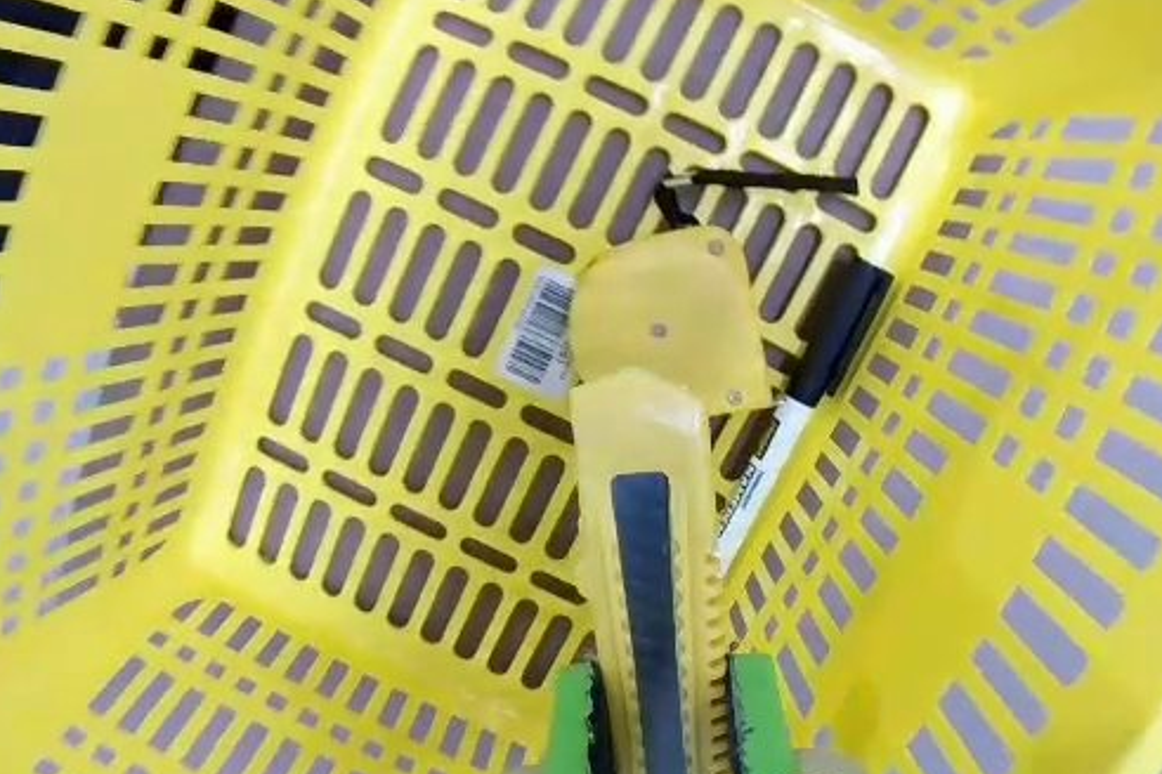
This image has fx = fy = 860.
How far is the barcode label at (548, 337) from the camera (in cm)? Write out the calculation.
Real size: about 3.7 cm
Opposite edges: (529, 385), (571, 280)
Size in pixels = sqrt((571 - 529)^2 + (385 - 280)^2) = 113 px
Distance from the camera = focal length * real size / size in pixels = 860 * 3.7 / 113 = 28.2 cm
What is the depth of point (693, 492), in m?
0.13
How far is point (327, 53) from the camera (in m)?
0.23
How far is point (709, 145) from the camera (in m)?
0.26
